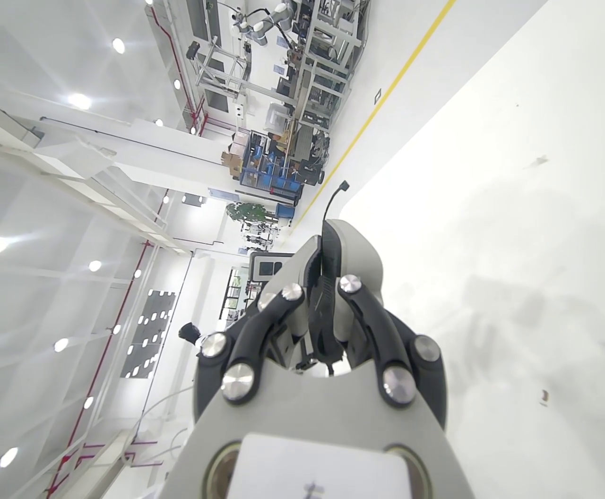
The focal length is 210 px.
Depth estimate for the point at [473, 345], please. Its depth is about 225mm.
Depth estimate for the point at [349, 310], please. Its depth is about 83mm.
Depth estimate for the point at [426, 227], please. Its depth is about 329mm.
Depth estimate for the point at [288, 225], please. Its depth is about 5668mm.
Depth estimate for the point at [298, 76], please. Its depth is about 3582mm.
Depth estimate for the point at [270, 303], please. Its depth is about 83mm.
